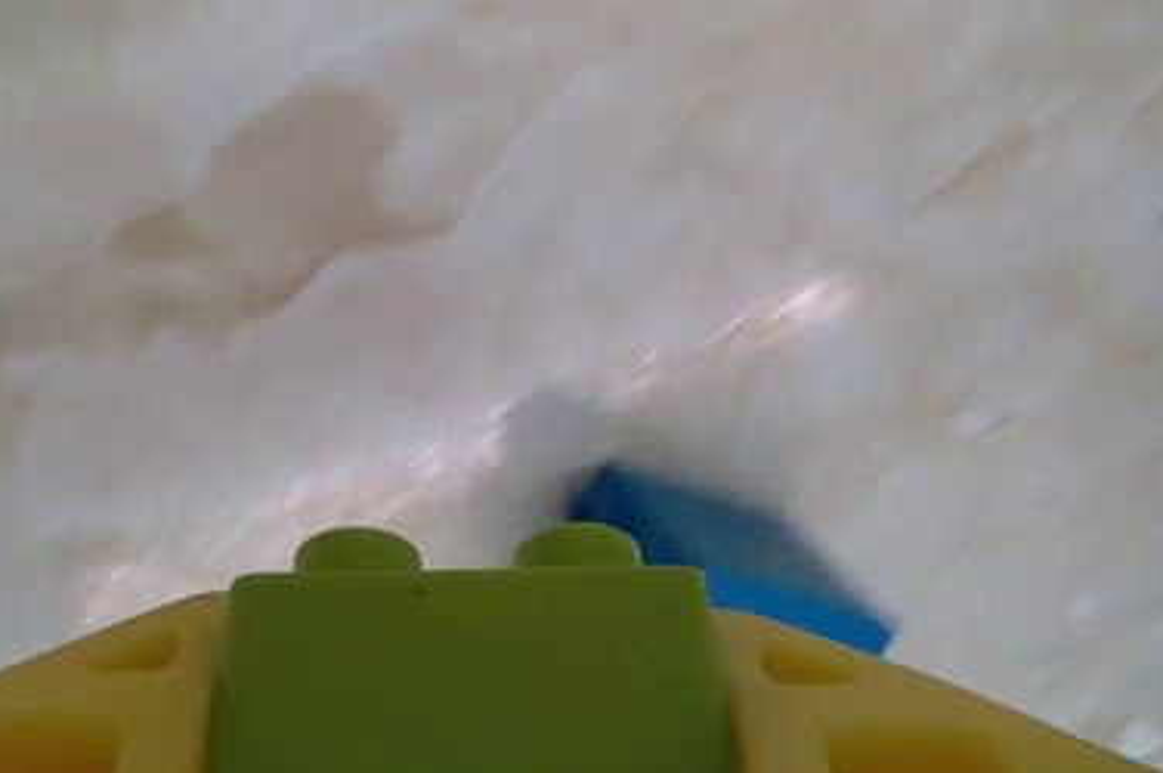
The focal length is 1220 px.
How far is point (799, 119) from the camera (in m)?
0.18
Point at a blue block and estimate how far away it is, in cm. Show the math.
Position in the image: (753, 567)
Edges: (597, 473), (883, 645)
Size in pixels = sqrt((883 - 597)**2 + (645 - 473)**2) = 334 px
Real size ~ 4.8 cm
Distance = focal length * real size / size in pixels = 1220 * 4.8 / 334 = 17.5 cm
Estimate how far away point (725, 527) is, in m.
0.19
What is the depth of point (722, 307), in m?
0.19
